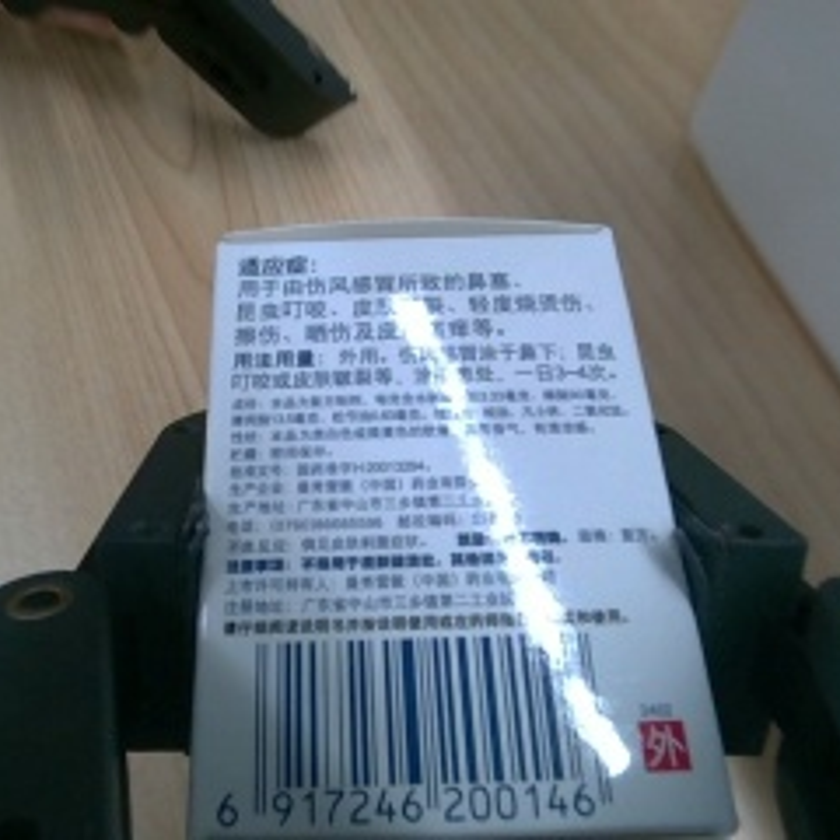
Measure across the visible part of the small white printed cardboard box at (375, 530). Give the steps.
Physical span ≈ 4.3 cm
Edges: (208, 530), (673, 530)
Span in pixels = 673 − 208 = 465 px
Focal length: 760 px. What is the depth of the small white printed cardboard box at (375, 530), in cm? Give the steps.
Distance from the camera = focal length × physical span / span in pixels = 760 × 4.3 / 465 = 7.0 cm
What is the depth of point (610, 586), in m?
0.067
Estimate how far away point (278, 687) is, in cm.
6.4
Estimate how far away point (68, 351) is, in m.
0.166
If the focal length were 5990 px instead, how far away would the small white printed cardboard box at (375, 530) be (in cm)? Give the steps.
Distance from the camera = focal length × physical span / span in pixels = 5990 × 4.3 / 465 = 55.4 cm
